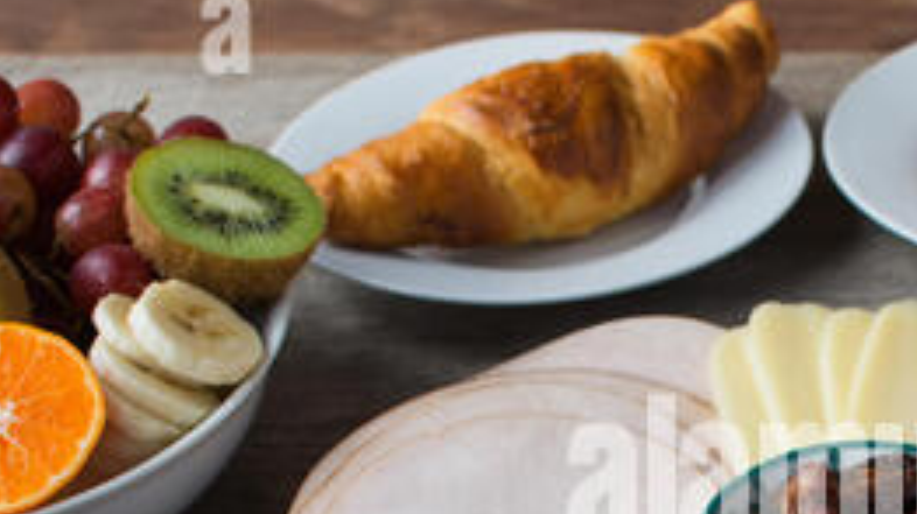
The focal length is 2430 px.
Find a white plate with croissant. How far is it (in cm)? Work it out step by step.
Pixel: (554, 159)
Opposite edges: (316, 187), (806, 131)
Span in pixels = √((806 - 316)² + (187 - 131)²) = 493 px
Real span ≈ 16.9 cm
Distance = focal length · real span / span in pixels = 2430 · 16.9 / 493 = 83.3 cm
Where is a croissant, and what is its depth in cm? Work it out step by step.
Pixel: (554, 141)
Opposite edges: (330, 222), (775, 68)
Span in pixels = √((775 - 330)² + (222 - 68)²) = 471 px
Real span ≈ 15.9 cm
Distance = focal length · real span / span in pixels = 2430 · 15.9 / 471 = 82.0 cm
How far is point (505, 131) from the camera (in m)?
0.814
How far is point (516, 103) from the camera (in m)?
0.819
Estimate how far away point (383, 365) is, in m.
0.800
